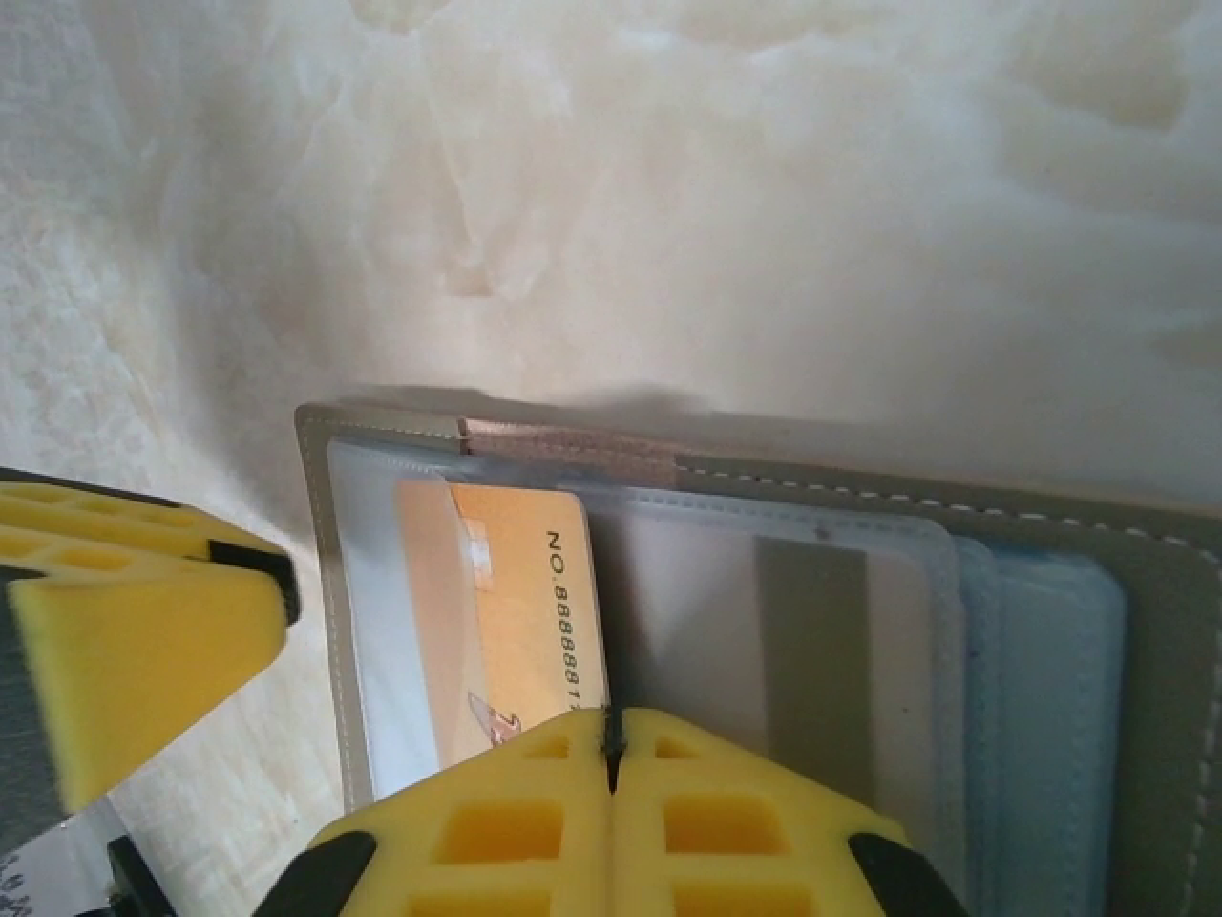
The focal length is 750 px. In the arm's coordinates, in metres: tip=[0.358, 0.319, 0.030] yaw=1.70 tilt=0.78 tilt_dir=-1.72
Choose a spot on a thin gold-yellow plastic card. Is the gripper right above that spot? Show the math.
Thin gold-yellow plastic card: pixel (499, 612)
Spot straight below the gripper: (702, 694)
Gap right in the picture ≈ -0.025 m
Gap up in the picture ≈ 0.010 m
Picture right, in the arm's axes = (cos(yaw), sin(yaw)) = (cos(1.70), sin(1.70)) = (-0.129, 0.992)
Picture up, in the arm's axes = (-sin(yaw), cos(yaw)) = (-0.992, -0.129)
Move = gap right · picture right + gap up · picture up = -0.025 · (-0.129, 0.992) + 0.010 · (-0.992, -0.129) = (-0.007, -0.026) m
Goal = tip + move = (0.358, 0.319) + (-0.007, -0.026) = (0.351, 0.293) m
Length of the move = √((-0.007)² + (-0.026)²) = 0.027 m
Lined up (within 0.02 m)? 0.027 ≥ 0.02, so no
